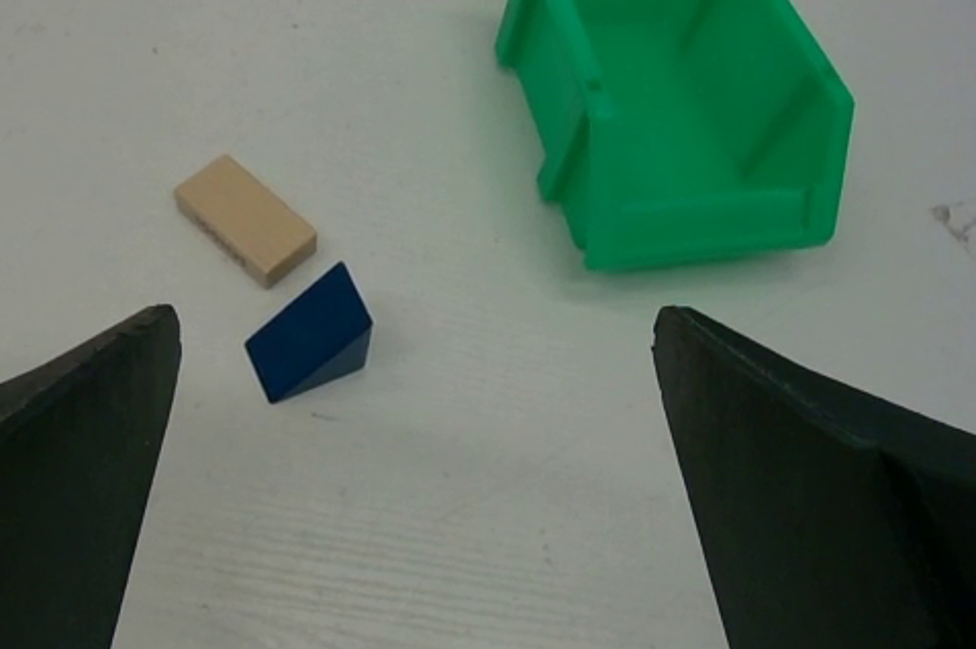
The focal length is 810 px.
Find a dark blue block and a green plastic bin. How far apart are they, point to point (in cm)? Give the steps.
Dark blue block: at (313, 343), depth ≈ 30.1 cm
Green plastic bin: at (689, 103), depth ≈ 43.5 cm
Gap in the image plane ≈ 21.3 cm
Depth gap = 43.5 - 30.1 = 13.4 cm
Distance = √(gap in the image plane² + depth gap²) = √(21.3² + 13.4²) = 25.2 cm
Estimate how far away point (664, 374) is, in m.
0.145
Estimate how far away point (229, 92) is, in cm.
38.9
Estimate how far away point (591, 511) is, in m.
0.302
